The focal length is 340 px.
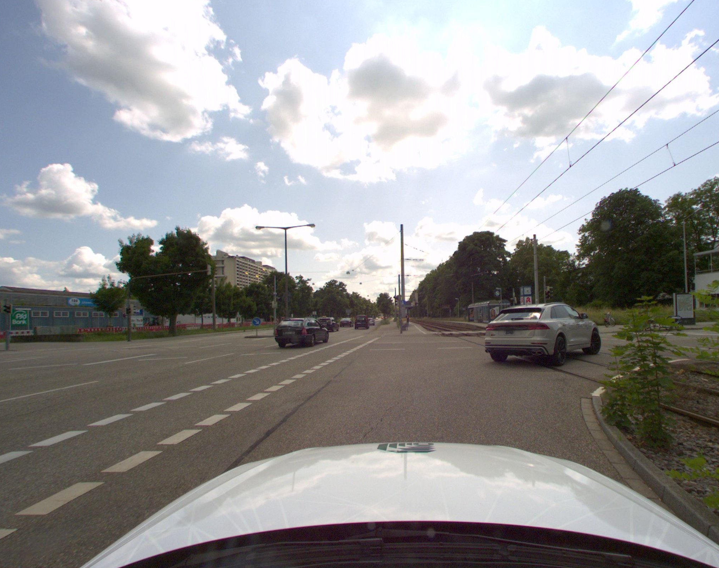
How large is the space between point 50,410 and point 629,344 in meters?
8.54

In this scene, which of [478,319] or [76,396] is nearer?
[76,396]

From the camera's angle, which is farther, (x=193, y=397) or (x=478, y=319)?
(x=478, y=319)

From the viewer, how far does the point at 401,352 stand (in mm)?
13300

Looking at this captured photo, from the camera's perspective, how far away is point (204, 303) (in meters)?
60.0

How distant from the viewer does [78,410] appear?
608 centimetres

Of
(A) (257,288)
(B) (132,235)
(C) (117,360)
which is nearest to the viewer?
(C) (117,360)

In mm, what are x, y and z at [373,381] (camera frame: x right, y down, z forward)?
(346, 2134, 7491)

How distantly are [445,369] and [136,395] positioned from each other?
669 cm

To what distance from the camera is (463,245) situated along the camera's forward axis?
7181cm

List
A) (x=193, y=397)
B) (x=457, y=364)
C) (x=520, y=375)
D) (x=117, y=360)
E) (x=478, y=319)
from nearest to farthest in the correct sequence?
(x=193, y=397), (x=520, y=375), (x=457, y=364), (x=117, y=360), (x=478, y=319)

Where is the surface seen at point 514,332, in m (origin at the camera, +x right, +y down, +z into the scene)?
(4.01, 1.23, 8.41)

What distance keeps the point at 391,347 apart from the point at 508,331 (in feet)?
24.2

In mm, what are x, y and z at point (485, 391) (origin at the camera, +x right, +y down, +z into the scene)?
(2337, 1954, 5977)

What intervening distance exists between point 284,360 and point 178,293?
32.8m

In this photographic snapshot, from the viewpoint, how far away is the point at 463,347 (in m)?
14.2

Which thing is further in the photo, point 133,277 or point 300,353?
point 133,277

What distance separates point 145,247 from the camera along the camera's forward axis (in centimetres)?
3986

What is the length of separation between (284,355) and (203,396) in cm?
690

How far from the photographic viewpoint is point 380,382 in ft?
24.2

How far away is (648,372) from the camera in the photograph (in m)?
3.30

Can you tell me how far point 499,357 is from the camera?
949cm

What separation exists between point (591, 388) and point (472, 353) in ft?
20.7
